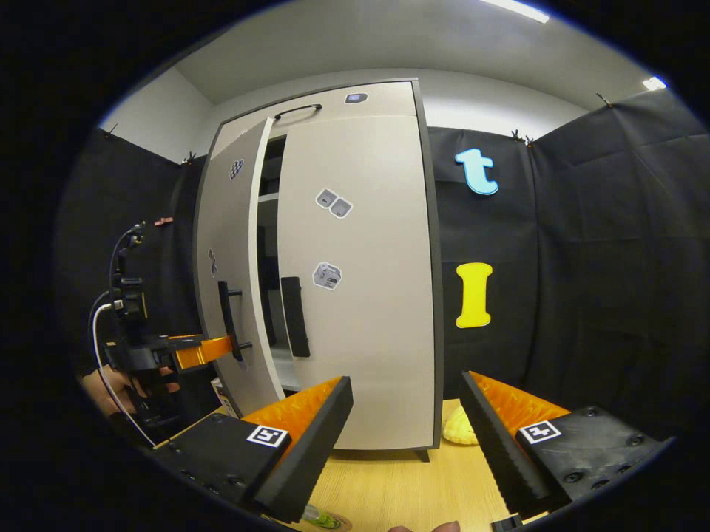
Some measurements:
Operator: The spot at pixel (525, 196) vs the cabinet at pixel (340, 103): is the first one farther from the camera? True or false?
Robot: True
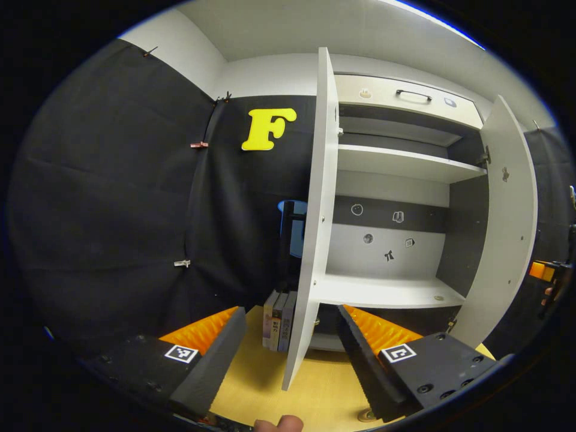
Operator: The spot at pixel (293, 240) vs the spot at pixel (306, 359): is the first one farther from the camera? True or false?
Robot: True
